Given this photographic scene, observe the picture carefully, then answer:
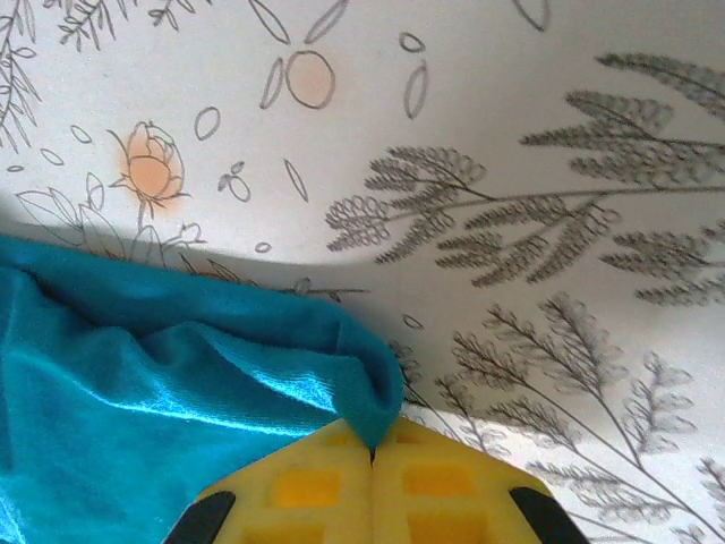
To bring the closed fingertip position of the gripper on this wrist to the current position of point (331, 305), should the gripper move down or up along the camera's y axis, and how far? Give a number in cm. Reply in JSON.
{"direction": "up", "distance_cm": 2.8}

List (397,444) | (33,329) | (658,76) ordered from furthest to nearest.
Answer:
(33,329)
(397,444)
(658,76)

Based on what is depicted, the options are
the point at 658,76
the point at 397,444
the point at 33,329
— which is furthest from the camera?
the point at 33,329

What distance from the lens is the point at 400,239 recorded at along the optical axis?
0.267ft

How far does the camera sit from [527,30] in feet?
0.192

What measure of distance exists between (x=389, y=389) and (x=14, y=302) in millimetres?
106

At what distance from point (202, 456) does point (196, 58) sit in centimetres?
9.9

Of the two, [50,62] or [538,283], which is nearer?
[538,283]

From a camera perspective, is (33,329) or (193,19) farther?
(33,329)

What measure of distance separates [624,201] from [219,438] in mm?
106

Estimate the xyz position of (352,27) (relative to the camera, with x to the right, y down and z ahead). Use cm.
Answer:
(-0.2, -3.7, 6.7)

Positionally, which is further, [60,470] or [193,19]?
[60,470]

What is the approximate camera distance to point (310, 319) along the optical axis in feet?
0.312

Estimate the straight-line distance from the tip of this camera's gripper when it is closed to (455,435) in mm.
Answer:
20

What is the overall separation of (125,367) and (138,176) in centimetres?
4.6

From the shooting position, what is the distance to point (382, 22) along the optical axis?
6.5 cm

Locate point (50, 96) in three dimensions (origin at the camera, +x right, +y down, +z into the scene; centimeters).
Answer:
(-7.4, -4.1, 10.2)

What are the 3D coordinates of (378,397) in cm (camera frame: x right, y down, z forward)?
(0.3, 2.6, 9.0)

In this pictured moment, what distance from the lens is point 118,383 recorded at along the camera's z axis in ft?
0.346

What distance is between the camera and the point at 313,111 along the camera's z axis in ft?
0.251

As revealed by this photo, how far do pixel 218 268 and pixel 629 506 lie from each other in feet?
0.336

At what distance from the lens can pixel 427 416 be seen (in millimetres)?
100

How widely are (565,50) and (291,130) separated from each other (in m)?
0.046

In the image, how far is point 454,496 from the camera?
66 millimetres

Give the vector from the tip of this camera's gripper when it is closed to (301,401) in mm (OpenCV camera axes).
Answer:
(-15, -7, 4)

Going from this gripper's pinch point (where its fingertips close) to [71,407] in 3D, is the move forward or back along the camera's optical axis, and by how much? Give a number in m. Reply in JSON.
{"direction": "forward", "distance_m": 0.029}

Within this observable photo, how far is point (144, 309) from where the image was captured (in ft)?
0.367
